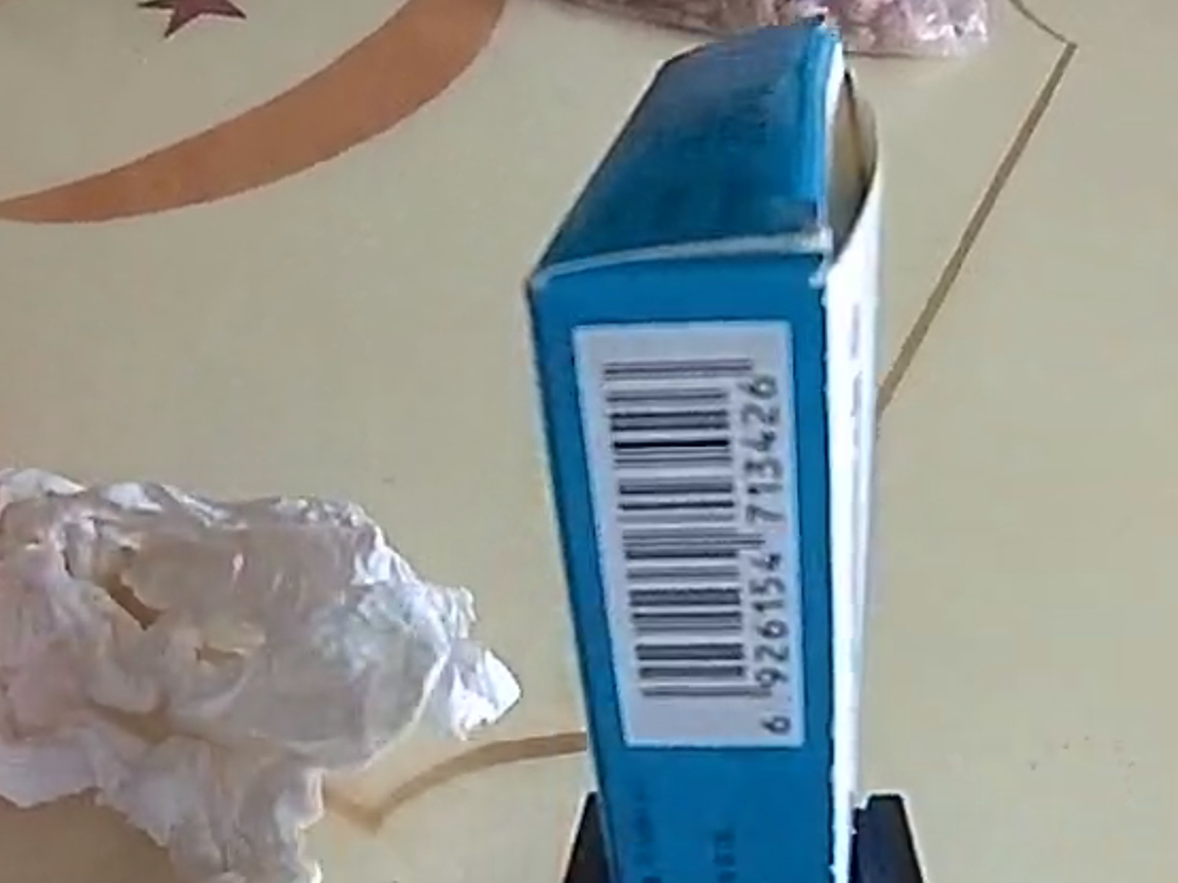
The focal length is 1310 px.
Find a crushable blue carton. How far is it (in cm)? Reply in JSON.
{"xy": [704, 296], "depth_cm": 6.9}
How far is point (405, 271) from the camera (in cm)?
29.4
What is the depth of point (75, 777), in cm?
19.4
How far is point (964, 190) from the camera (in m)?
0.339
